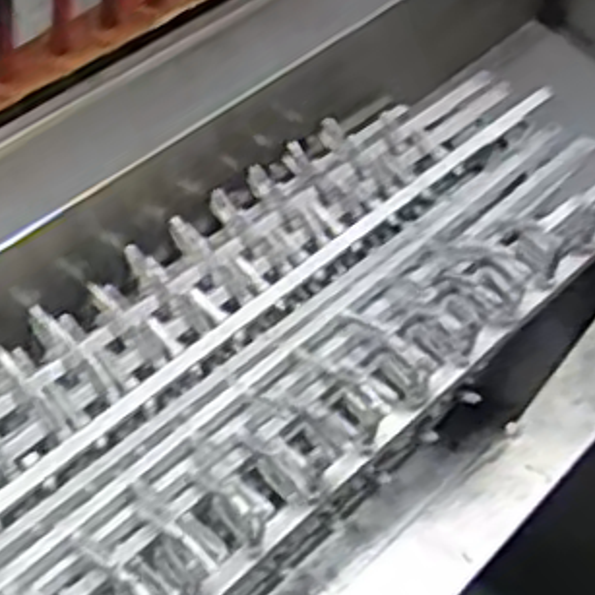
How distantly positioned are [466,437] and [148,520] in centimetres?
31.2

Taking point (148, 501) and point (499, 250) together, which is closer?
point (148, 501)

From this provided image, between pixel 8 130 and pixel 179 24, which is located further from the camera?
pixel 179 24

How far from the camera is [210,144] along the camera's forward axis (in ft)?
3.092

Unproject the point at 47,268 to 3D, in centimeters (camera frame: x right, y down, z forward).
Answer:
(-19.5, -2.3, 84.7)

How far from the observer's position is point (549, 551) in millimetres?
1525

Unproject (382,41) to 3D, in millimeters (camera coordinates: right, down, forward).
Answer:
(81, -246, 1070)

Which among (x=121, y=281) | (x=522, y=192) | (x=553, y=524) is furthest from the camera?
(x=553, y=524)

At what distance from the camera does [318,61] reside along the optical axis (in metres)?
1.023

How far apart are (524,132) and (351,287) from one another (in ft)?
0.888

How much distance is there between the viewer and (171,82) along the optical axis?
37.27 inches

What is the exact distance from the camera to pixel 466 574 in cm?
88.6

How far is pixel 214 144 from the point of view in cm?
94.4

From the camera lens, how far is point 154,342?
0.807m

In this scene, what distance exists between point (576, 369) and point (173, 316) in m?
0.384

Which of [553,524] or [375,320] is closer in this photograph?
[375,320]

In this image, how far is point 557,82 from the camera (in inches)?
52.55

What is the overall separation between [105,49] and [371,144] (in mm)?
247

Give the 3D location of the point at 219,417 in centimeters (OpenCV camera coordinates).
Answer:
(-5.5, 8.4, 77.8)

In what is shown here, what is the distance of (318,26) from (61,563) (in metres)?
0.546

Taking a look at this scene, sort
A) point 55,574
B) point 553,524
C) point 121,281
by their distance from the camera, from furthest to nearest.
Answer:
1. point 553,524
2. point 121,281
3. point 55,574

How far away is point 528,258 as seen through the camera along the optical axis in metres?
0.947

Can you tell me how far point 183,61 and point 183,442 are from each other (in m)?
0.364
